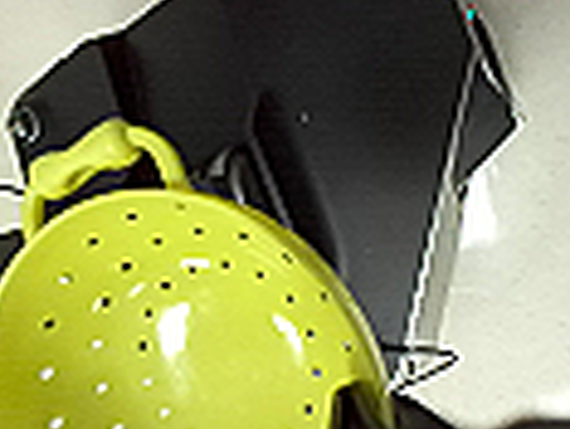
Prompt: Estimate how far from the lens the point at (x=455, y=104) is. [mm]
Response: 392

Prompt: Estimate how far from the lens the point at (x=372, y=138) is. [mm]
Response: 428

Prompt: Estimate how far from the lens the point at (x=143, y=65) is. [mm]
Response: 619

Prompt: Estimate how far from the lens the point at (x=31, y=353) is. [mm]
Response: 148

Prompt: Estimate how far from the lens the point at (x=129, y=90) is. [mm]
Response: 617

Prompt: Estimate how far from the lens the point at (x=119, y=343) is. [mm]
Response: 157

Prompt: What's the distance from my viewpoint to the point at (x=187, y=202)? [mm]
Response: 138

